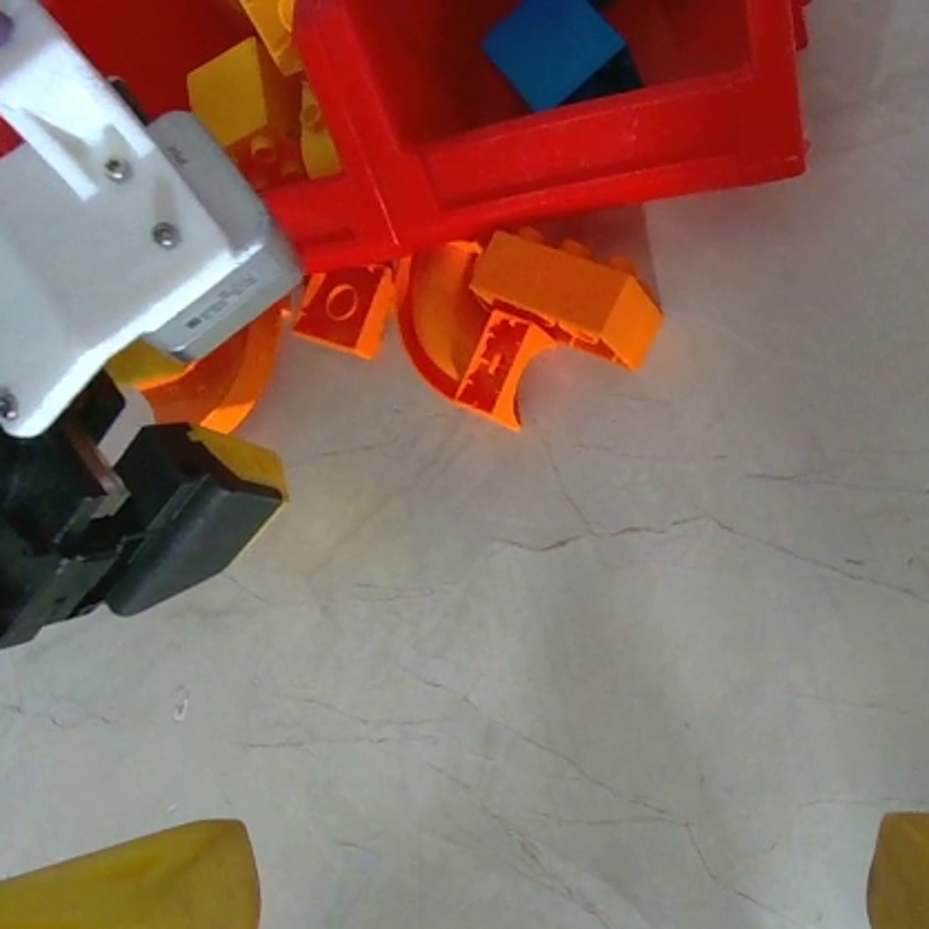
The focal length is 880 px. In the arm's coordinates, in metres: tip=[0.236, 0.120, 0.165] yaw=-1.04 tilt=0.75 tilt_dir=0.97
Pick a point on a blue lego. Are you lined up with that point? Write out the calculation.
Blue lego: at (550, 45)
Where the gripper would land if it went straight down: (777, 777)
Offset right in the image ≈ -0.044 m
Offset up in the image ≈ 0.209 m
Image right, in the arm's axes = (cos(yaw), sin(yaw)) = (cos(-1.04), sin(-1.04)) = (0.506, -0.862)
Image up, in the arm's axes = (-sin(yaw), cos(yaw)) = (0.862, 0.506)
Move = offset right × image right + offset up × image up = -0.044 × (0.506, -0.862) + 0.209 × (0.862, 0.506) = (0.158, 0.144) m
Goal = tip + move = (0.236, 0.120) + (0.158, 0.144) = (0.394, 0.264) m
Distance to move = √(0.158² + 0.144²) = 0.214 m
Lined up (within 0.02 m)? 0.214 ≥ 0.02, so no
